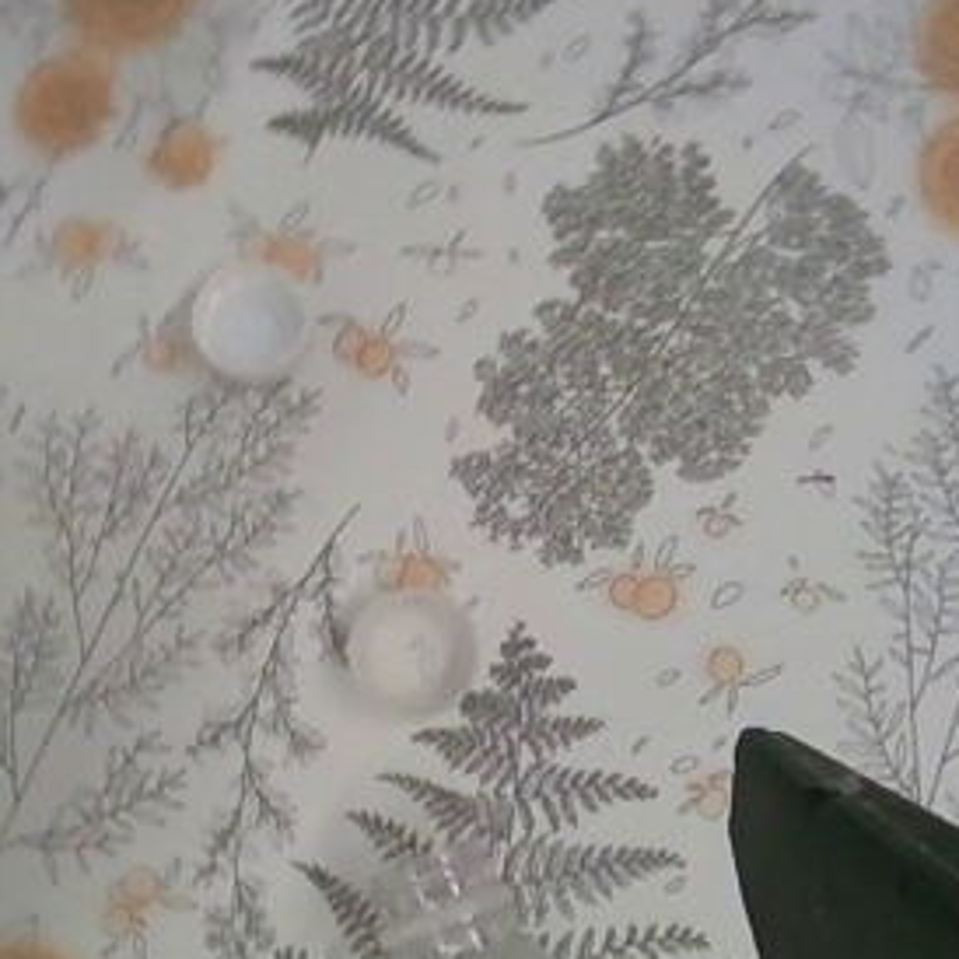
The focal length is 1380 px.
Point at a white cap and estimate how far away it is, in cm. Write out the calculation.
Pixel: (250, 316)
Endpoints: (190, 325), (306, 325)
Apparent span = 306 - 190 = 116 px
True span ≈ 3.1 cm
Distance = focal length · true span / apparent span = 1380 · 3.1 / 116 = 36.9 cm
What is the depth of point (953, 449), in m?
0.35
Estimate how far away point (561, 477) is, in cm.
35.7
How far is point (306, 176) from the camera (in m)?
0.38
